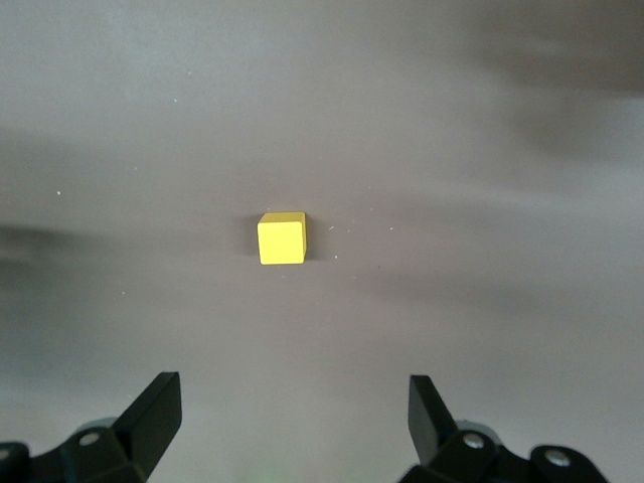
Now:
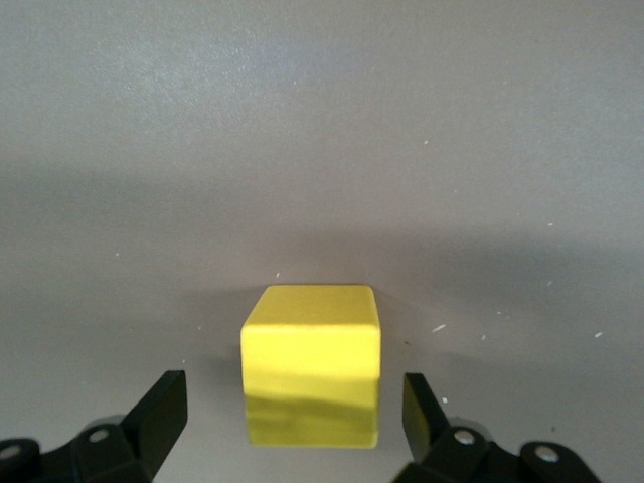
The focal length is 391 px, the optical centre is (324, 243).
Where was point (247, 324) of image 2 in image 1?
[259, 223]
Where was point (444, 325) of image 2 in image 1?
[333, 227]
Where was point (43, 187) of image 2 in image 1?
[176, 179]
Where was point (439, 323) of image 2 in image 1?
[331, 226]
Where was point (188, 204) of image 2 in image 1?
[233, 184]
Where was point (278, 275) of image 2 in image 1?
[268, 208]
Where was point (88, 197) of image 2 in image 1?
[193, 182]
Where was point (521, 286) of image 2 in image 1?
[361, 211]
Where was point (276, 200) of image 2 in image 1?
[266, 181]
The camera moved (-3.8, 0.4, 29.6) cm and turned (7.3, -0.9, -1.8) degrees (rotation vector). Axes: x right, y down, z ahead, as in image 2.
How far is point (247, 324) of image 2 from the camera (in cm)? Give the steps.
In image 1: (259, 223)
Lens distortion: small
Corrected for the turn = (259, 223) rotated by (-7.3, 0.9, 1.8) degrees = (265, 271)
Parallax in y = 271 - 324 = -53 px
Pixels from centre = 271 - 243 = 28 px
Depth = (focal length * move down - pixels from centre * move ahead) / parallax = (391 * 0.4 - 28 * 29.6) / (-53) = (156.4 - 828.8) / (-53) = -672.4 / (-53) = 12.7 cm
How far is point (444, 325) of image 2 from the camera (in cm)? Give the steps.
In image 1: (333, 227)
Lens distortion: small
Corrected for the turn = (333, 227) rotated by (-7.3, 0.9, 1.8) degrees = (339, 277)
Parallax in x = 339 - 444 = -105 px
Pixels from centre = 339 - 324 = 15 px
Depth = (focal length * move right - pixels from centre * move ahead) / parallax = (391 * (-3.8) - 15 * 29.6) / (-105) = (-1485.8 - 444) / (-105) = -1929.8 / (-105) = 18.4 cm
